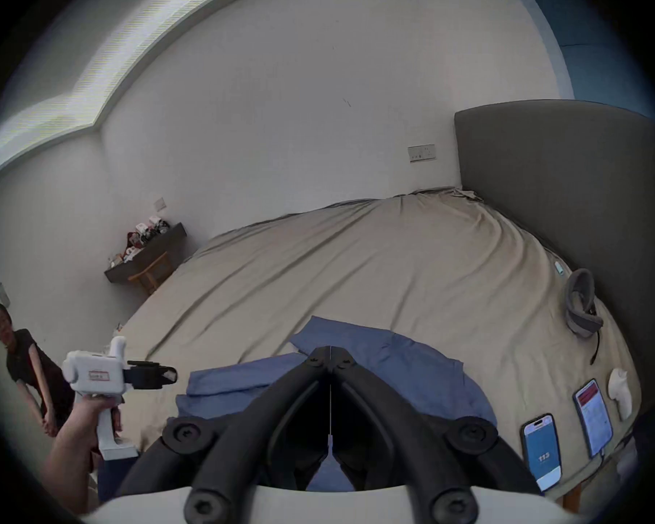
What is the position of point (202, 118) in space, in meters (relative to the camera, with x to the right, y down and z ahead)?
(-0.906, -1.035, 1.074)

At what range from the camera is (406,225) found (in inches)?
33.34

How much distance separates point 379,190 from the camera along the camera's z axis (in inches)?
49.78

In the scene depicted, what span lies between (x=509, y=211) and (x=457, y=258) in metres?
0.444

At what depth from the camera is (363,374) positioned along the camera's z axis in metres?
0.079

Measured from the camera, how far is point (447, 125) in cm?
95.2

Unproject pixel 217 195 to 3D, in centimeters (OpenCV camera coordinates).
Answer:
(-85.4, -51.7, 140.0)

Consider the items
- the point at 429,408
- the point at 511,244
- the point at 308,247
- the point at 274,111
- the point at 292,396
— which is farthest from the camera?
the point at 274,111

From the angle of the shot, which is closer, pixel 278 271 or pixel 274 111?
pixel 278 271

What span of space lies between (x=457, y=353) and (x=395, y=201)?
100.1 cm

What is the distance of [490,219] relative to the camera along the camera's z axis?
701 millimetres

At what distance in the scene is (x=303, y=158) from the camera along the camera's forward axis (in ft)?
3.960

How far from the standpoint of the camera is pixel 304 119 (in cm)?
106.6

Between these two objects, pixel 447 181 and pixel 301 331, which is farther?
pixel 447 181

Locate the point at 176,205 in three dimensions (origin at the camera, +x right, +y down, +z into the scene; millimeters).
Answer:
(-1341, -508, 1473)

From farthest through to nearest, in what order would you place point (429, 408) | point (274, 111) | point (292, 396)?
point (274, 111)
point (429, 408)
point (292, 396)

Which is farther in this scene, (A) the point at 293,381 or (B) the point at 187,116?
(B) the point at 187,116

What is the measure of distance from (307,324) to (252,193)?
3.879ft

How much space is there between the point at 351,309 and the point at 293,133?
3.736 ft

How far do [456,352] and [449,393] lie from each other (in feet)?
0.302

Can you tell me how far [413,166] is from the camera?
3.751ft

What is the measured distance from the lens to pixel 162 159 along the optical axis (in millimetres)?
1240

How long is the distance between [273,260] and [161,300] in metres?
0.684
